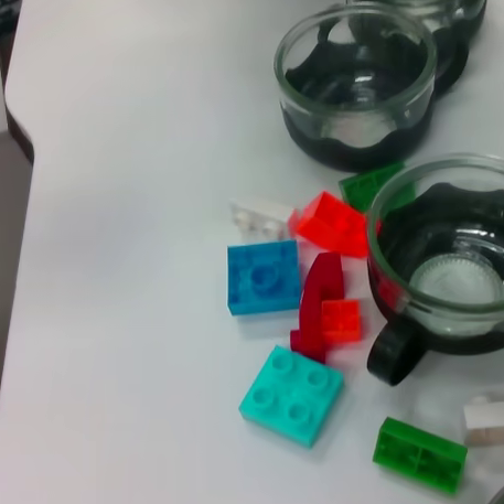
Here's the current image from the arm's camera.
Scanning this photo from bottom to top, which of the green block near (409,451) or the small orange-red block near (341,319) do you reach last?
The small orange-red block
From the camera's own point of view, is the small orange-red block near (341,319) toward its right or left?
Right
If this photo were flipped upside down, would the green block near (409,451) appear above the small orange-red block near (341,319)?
Yes
